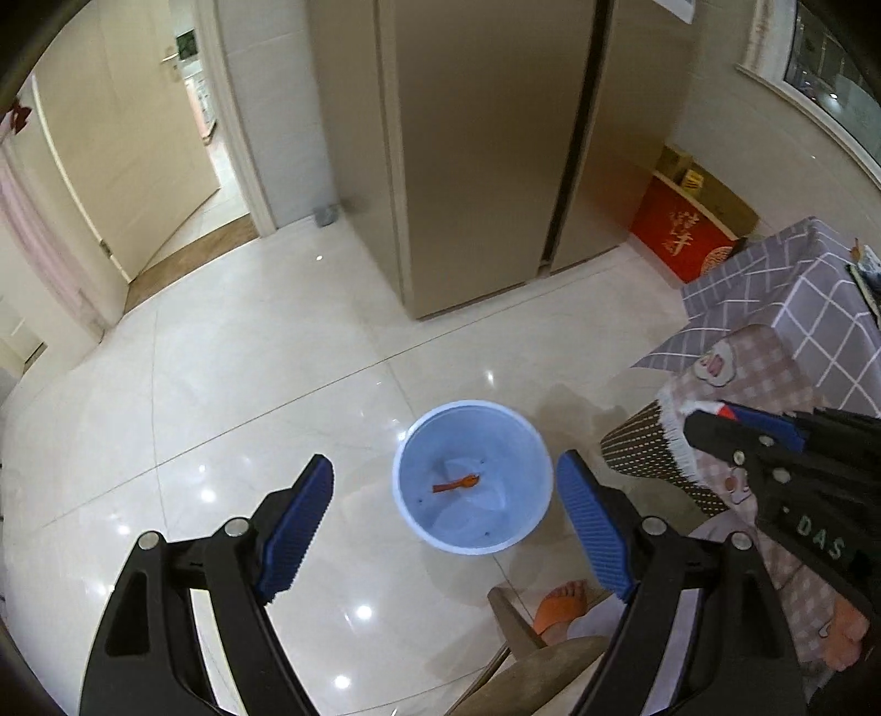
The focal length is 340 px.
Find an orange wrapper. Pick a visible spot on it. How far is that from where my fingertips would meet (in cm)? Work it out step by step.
Where the fingertips would meet: at (443, 456), depth ≈ 13.1 cm
Orange wrapper: at (457, 483), depth ≈ 69.0 cm
Forward = object depth - fingertip depth = 69.0 - 13.1 = 55.9 cm
Right of the fingertips ≈ 3.0 cm
Down from the fingertips ≈ 21.1 cm
Distance = √(forward² + right² + down²) = √(55.9² + 3.0² + 21.1²) = 59.8 cm
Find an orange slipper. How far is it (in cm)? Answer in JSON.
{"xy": [562, 606], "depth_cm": 52.4}
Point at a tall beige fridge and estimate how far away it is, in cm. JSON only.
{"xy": [485, 143], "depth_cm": 54.9}
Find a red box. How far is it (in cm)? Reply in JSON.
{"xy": [683, 242], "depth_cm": 100.3}
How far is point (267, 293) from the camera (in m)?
1.014
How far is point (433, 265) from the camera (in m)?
0.775
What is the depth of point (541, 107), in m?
0.512
